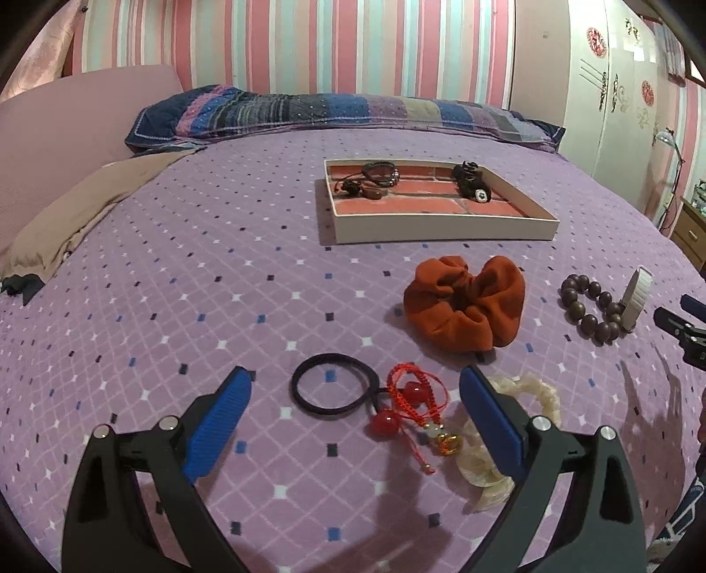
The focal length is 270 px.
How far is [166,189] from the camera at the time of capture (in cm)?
47.5

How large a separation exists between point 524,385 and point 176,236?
0.41 meters

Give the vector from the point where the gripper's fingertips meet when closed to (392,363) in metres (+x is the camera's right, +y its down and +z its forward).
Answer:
(0.027, 0.016, 0.048)

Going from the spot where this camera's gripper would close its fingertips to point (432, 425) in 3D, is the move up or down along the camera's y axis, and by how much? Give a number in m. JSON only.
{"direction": "down", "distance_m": 0.043}

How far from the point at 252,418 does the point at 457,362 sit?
0.14 meters

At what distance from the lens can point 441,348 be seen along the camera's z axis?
0.18 m

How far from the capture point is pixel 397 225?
0.941 ft

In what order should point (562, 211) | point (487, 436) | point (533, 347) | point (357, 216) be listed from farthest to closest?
point (562, 211) > point (357, 216) > point (533, 347) > point (487, 436)

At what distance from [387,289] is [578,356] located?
0.19m

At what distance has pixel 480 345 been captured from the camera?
16.1 centimetres

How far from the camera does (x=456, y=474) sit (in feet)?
0.39

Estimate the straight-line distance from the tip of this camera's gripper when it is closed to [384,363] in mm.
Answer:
55

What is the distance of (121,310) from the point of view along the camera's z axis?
0.657 feet

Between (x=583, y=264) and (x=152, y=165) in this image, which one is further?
(x=152, y=165)

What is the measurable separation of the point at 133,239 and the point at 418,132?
1.04 m

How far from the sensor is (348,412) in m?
0.15

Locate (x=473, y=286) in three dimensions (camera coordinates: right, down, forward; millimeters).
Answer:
(87, -2, 183)

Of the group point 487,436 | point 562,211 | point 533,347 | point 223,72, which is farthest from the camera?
point 223,72

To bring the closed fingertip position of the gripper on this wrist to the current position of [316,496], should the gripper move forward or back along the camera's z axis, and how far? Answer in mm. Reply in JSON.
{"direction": "back", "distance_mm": 18}

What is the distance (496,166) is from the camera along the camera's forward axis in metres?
0.63

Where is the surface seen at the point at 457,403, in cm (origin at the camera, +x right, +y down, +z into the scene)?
(6.7, 7.3, 15.4)

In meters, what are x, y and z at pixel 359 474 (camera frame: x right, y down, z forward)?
(0.003, 0.101, 0.123)

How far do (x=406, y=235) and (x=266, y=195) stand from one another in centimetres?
24.8

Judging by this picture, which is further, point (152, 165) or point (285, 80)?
point (285, 80)

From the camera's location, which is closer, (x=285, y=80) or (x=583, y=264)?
(x=583, y=264)

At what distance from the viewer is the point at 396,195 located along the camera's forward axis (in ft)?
1.33

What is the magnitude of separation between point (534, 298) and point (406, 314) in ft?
0.48
